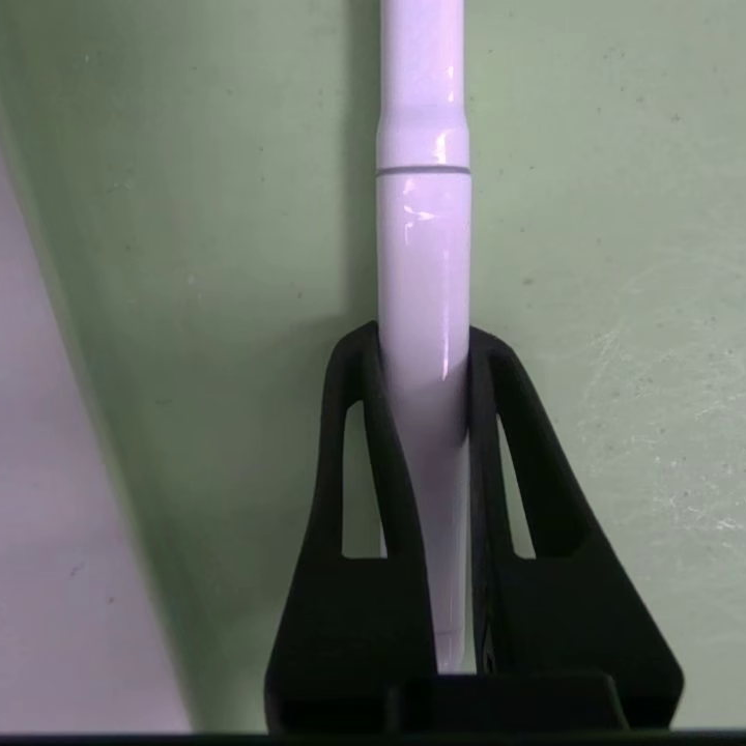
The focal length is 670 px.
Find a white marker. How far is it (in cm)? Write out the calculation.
Pixel: (422, 227)
Endpoints: (380, 335), (469, 335)
Apparent span = 469 - 380 = 89 px
Real span: about 1.5 cm
Distance from the camera = focal length * real span / apparent span = 670 * 1.5 / 89 = 11.3 cm
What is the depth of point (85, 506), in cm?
13.2
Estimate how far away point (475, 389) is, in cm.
10.5
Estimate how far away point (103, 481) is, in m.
0.13
